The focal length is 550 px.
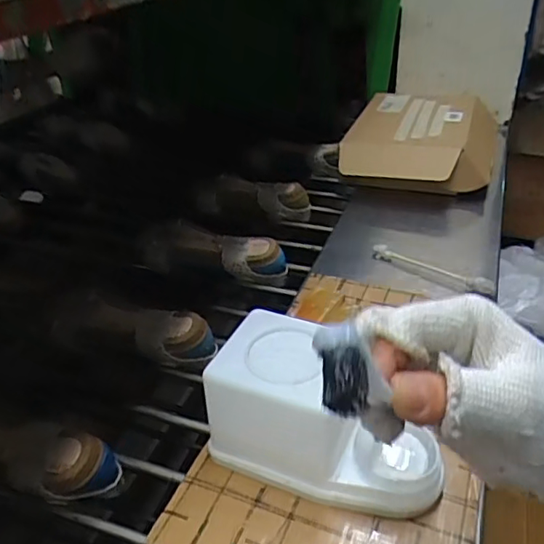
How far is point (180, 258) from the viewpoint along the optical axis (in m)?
0.804

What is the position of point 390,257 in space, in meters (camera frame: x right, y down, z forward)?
(0.165, -0.021, 0.762)

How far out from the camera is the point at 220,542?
419 millimetres

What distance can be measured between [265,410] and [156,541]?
135mm

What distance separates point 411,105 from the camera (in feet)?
3.674

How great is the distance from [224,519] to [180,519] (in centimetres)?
3.5

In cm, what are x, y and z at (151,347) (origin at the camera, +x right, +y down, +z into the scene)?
(-14.0, 8.8, 63.6)

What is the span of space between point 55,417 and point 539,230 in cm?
135.4

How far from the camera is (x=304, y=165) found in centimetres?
114.4

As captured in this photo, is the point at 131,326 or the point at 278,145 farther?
the point at 278,145

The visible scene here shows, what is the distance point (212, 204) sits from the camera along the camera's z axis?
978 mm

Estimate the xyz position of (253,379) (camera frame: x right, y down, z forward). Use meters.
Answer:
(-0.014, 0.082, 0.418)

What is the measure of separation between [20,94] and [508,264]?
1.375 m

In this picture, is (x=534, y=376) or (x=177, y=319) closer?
(x=534, y=376)

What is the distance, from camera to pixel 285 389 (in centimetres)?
40.8

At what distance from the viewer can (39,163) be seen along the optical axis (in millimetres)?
1129

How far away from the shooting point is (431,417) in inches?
8.46

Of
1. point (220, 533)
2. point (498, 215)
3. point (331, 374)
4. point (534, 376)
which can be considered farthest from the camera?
point (498, 215)

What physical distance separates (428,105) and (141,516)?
899mm

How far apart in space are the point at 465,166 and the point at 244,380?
2.122ft

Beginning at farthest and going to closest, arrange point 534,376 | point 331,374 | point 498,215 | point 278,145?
point 278,145
point 498,215
point 534,376
point 331,374

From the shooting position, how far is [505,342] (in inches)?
9.50

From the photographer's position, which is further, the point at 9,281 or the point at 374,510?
the point at 9,281
